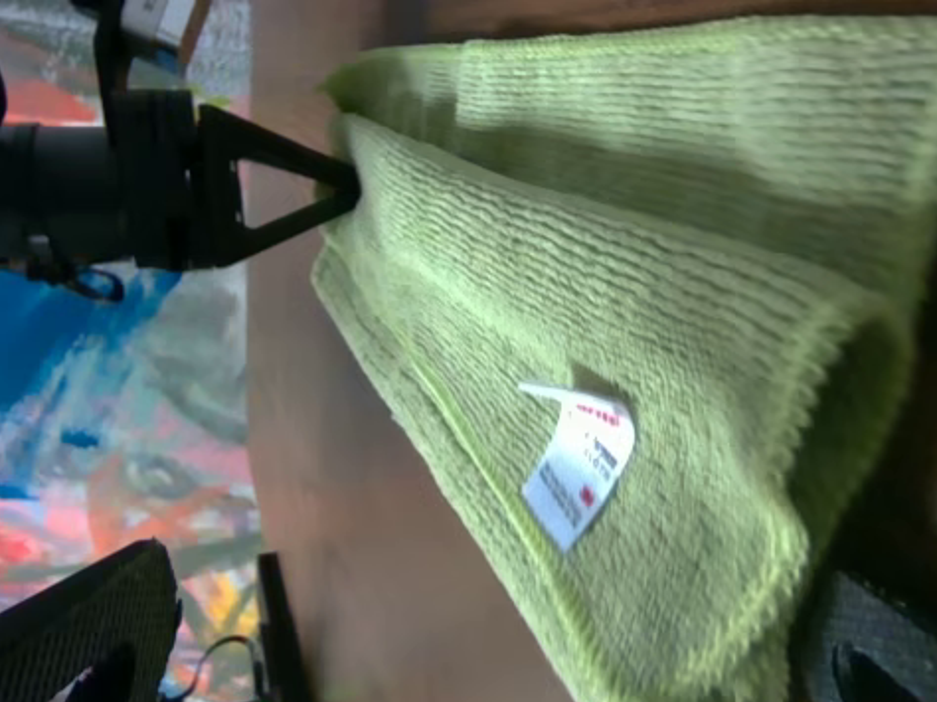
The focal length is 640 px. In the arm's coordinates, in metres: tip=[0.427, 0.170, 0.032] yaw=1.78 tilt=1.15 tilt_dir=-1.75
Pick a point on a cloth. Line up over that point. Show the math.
Cloth: pixel (637, 234)
Going straight down, the gripper lands at: (659, 550)
Gap right in the picture ≈ -0.004 m
Gap up in the picture ≈ 0.054 m
Picture right, in the arm's axes = (cos(yaw), sin(yaw)) = (cos(1.78), sin(1.78)) = (-0.208, 0.978)
Picture up, in the arm's axes = (-sin(yaw), cos(yaw)) = (-0.978, -0.208)
Move = gap right × picture right + gap up × picture up = -0.004 × (-0.208, 0.978) + 0.054 × (-0.978, -0.208) = (-0.052, -0.015) m
Goal = tip + move = (0.427, 0.170) + (-0.052, -0.015) = (0.375, 0.155) m
Length of the move = √((-0.052)² + (-0.015)²) = 0.054 m
Already lined up (within 0.02 m)? 0.054 ≥ 0.02, so no
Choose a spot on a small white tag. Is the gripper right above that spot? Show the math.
Small white tag: pixel (568, 487)
Going straight down, the gripper lands at: (659, 550)
Gap right in the picture ≈ -0.028 m
Gap up in the picture ≈ 0.004 m
Picture right, in the arm's axes = (cos(yaw), sin(yaw)) = (cos(1.78), sin(1.78)) = (-0.208, 0.978)
Picture up, in the arm's axes = (-sin(yaw), cos(yaw)) = (-0.978, -0.208)
Move = gap right × picture right + gap up × picture up = -0.028 × (-0.208, 0.978) + 0.004 × (-0.978, -0.208) = (0.002, -0.028) m
Goal = tip + move = (0.427, 0.170) + (0.002, -0.028) = (0.429, 0.142) m
Length of the move = √(0.002² + (-0.028)²) = 0.028 m
Lined up (within 0.02 m)? 0.028 ≥ 0.02, so no
